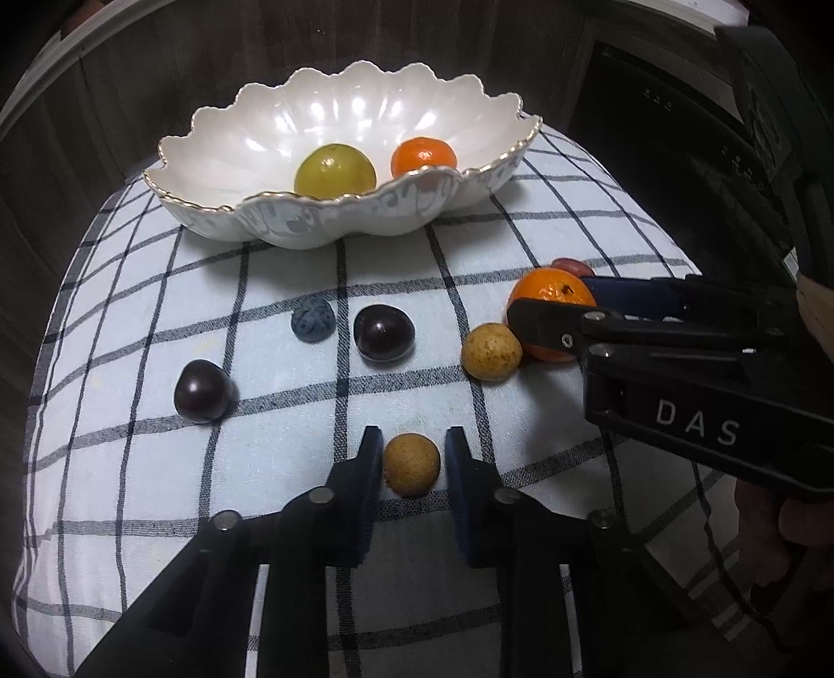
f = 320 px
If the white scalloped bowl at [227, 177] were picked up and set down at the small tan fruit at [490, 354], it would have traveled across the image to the right.
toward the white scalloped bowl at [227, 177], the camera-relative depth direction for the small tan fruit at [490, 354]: farther
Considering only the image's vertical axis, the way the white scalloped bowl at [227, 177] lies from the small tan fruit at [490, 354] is up.
